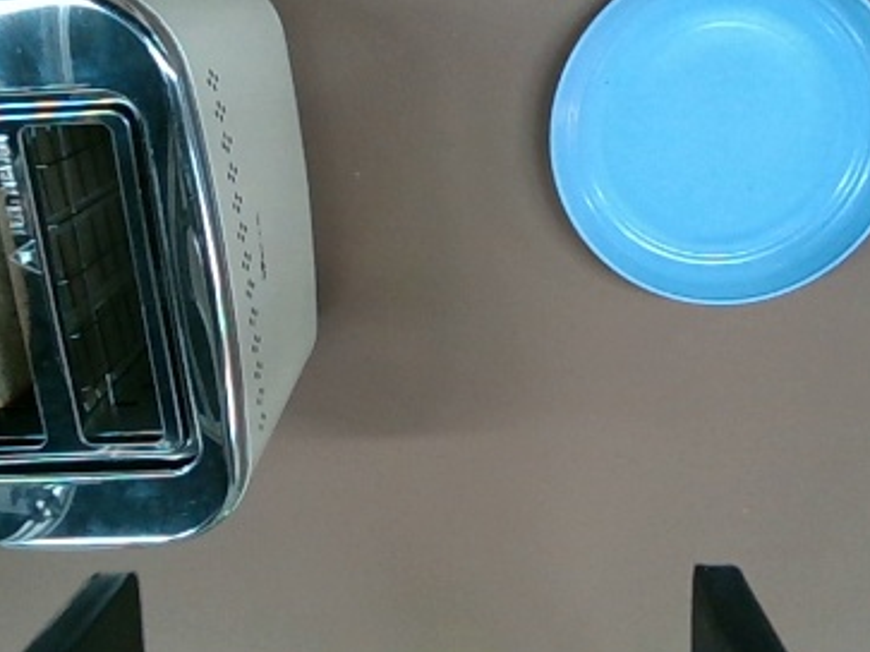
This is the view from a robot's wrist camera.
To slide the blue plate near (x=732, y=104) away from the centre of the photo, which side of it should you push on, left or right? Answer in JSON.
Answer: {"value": "left"}
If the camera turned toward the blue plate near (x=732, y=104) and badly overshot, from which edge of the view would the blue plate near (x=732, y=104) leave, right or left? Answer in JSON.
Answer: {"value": "left"}
